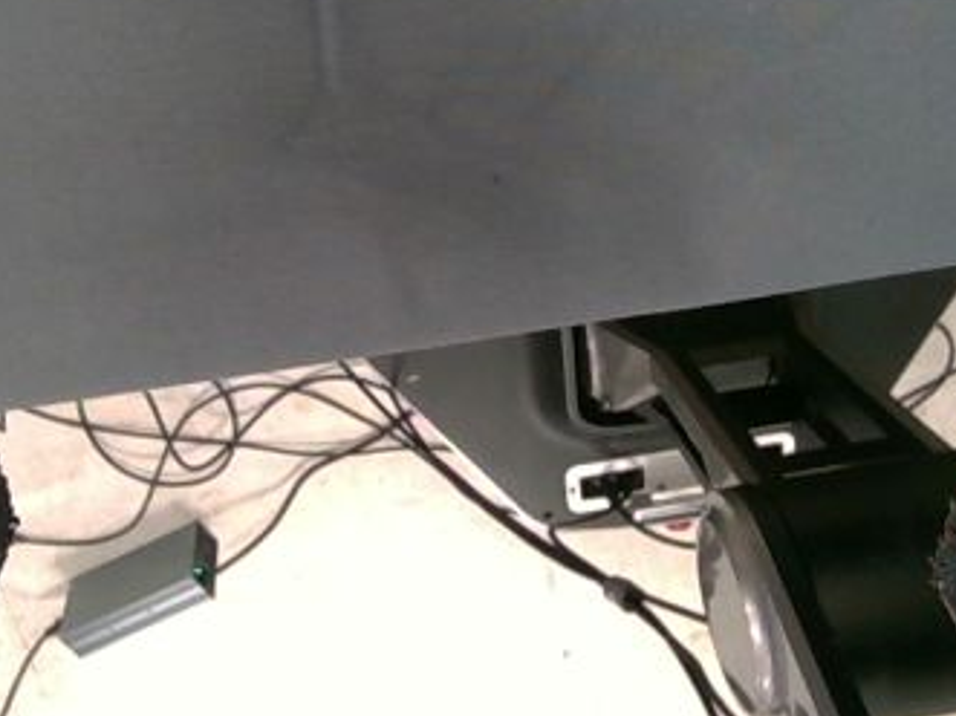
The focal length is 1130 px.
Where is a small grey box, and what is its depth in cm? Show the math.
Pixel: (137, 590)
Endpoints: (57, 627), (214, 553)
Span in the image = √((214 - 57)² + (627 - 553)²) = 174 px
Physical span ≈ 22.9 cm
Distance = focal length × physical span / span in the image = 1130 × 22.9 / 174 = 148.7 cm
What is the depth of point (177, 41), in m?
0.217
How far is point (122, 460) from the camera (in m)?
1.399
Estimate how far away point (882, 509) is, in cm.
53.4
